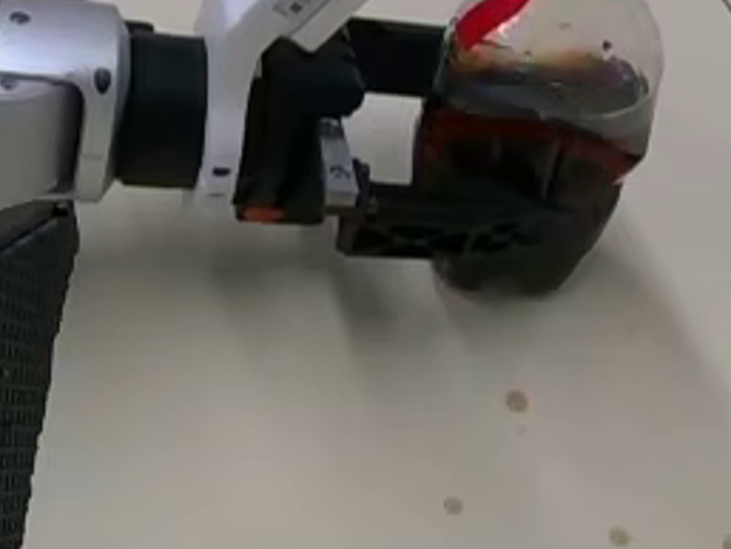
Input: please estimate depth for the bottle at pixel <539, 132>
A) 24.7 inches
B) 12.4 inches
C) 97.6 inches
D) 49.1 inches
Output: B
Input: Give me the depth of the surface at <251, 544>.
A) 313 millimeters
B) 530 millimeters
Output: A
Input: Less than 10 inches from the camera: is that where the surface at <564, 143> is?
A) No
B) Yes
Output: A
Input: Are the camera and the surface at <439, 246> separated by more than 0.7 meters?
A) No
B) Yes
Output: A
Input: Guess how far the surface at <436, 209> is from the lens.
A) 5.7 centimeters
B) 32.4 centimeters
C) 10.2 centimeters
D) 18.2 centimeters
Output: B
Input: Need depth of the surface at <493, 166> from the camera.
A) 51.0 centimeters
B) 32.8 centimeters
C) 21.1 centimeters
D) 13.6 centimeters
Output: B
